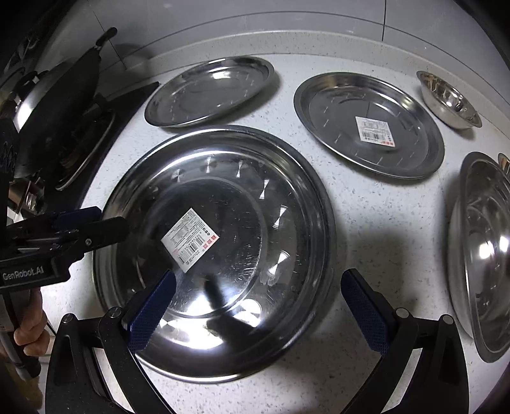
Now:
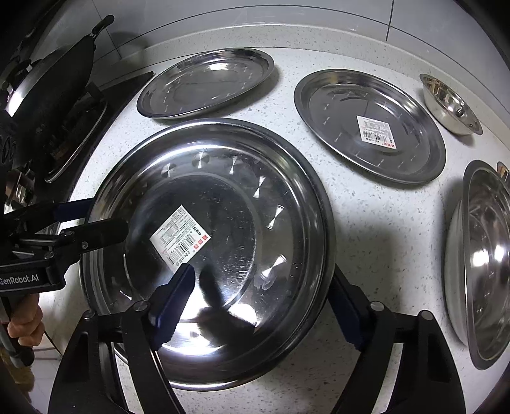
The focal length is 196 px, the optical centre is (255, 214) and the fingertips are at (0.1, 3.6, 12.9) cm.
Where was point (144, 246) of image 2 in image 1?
[156, 246]
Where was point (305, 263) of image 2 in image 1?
[308, 259]
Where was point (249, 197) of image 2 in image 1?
[254, 198]
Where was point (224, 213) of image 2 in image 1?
[232, 214]
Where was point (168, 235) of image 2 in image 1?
[179, 236]
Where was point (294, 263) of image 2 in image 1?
[297, 260]
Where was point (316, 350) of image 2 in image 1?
[321, 343]
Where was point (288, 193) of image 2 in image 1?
[292, 193]
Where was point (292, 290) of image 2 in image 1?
[296, 286]
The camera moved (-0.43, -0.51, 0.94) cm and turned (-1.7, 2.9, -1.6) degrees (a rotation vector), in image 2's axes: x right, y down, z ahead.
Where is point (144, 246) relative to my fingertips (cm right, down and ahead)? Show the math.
In image 1: (156, 246)
Lens distortion: too large to triangulate
Estimated depth ≈ 13.3 cm
Right of the camera ≈ -8.6 cm
Down from the camera ≈ 2.5 cm
Offset = (right, down, depth) - fingertips = (-8.6, 2.5, 13.3) - (0.1, 3.6, 12.9) = (-8.7, -1.1, 0.4) cm
Would closing now pinch that exact spot? no
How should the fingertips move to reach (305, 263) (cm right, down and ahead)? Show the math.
In image 1: (308, 259)
Lens distortion: small
Corrected for the turn = (308, 259) rotated by (1.7, -2.9, 1.6) degrees = (296, 254)
Parallax in x = 296 - 305 = -9 px, too small to triangulate
Estimated depth ≈ 11.2 cm
Right of the camera ≈ 3.0 cm
Down from the camera ≈ 2.9 cm
Offset = (right, down, depth) - fingertips = (3.0, 2.9, 11.2) - (0.1, 3.6, 12.9) = (2.9, -0.7, -1.7) cm
Would closing now pinch that exact spot? maybe
